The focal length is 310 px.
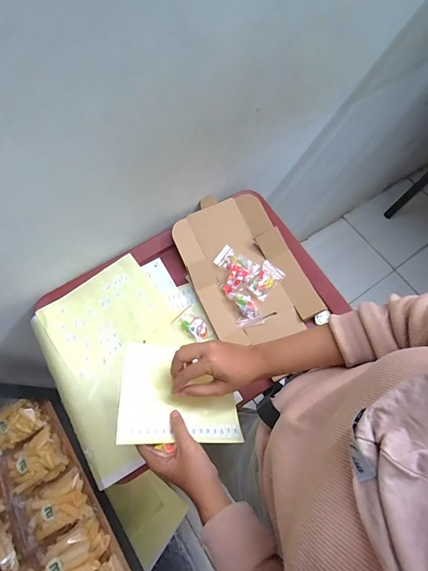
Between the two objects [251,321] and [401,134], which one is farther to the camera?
[401,134]

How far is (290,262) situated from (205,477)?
41.0 centimetres

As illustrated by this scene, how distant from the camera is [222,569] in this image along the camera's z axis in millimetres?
323

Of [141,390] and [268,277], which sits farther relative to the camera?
[268,277]

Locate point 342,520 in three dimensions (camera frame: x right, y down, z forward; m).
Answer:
(0.080, 0.146, 0.195)

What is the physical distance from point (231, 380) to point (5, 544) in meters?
0.600

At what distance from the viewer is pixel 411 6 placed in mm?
652

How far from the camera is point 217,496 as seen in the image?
0.364 metres

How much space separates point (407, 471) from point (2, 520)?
769 mm

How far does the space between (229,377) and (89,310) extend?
1.127ft

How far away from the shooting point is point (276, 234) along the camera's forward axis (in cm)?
64.8

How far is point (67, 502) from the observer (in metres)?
0.597

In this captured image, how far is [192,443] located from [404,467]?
10.24 inches

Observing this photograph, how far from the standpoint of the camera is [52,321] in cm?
59.7

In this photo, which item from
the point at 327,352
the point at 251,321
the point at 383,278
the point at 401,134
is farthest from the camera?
the point at 383,278

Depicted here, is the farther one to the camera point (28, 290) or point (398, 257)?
point (398, 257)

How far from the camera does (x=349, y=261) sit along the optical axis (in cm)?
147.2

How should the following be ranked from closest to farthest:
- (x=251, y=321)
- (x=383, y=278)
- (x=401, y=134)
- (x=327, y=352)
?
(x=327, y=352) < (x=251, y=321) < (x=401, y=134) < (x=383, y=278)

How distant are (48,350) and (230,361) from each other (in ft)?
1.234

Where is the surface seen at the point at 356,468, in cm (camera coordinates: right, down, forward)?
(9.1, 11.7, 20.2)

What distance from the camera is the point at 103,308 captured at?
24.10 inches

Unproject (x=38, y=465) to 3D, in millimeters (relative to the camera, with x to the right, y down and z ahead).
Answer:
(-350, 357, 625)

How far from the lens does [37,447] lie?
63.5 cm
